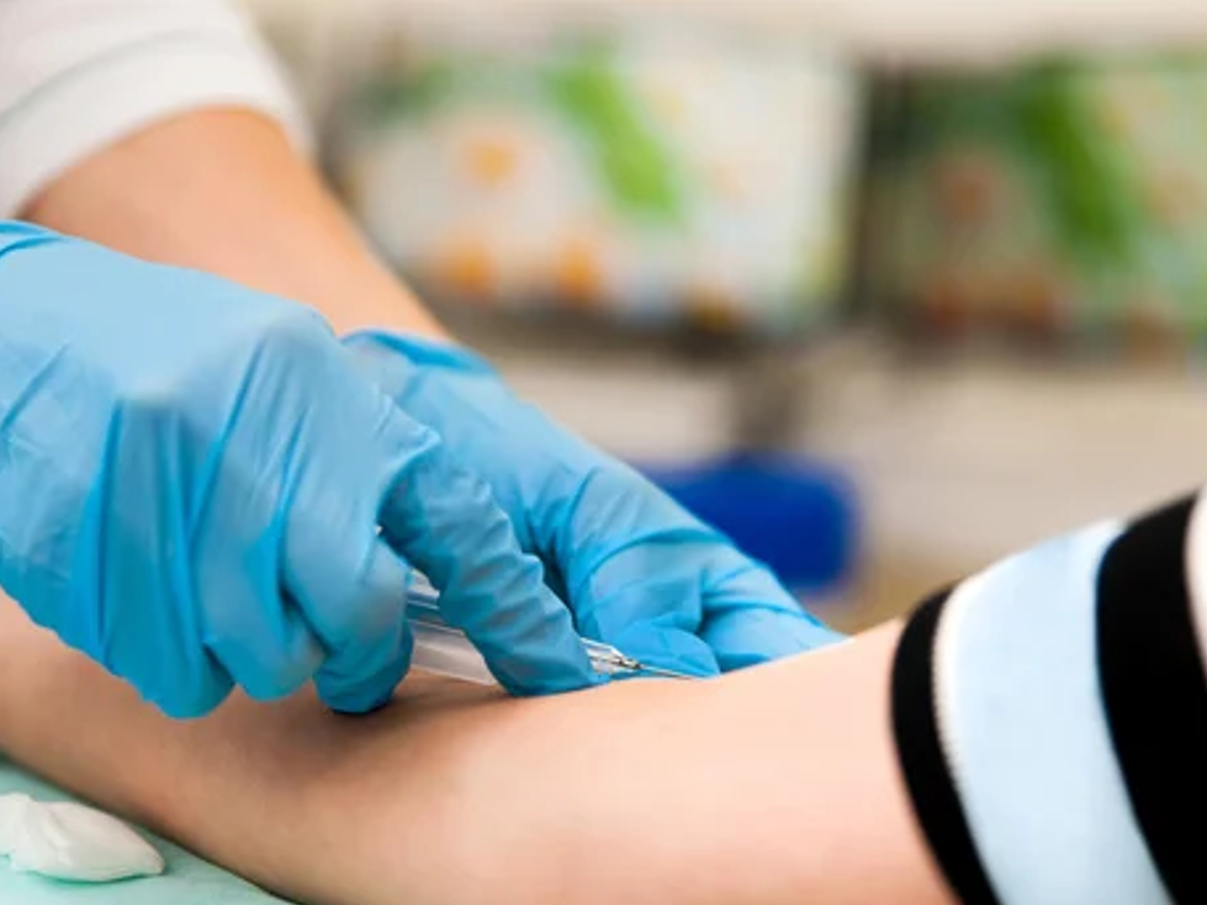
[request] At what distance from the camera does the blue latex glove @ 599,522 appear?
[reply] 0.654 m
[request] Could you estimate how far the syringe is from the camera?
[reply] 0.584 m
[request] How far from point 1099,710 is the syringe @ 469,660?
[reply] 0.184 m
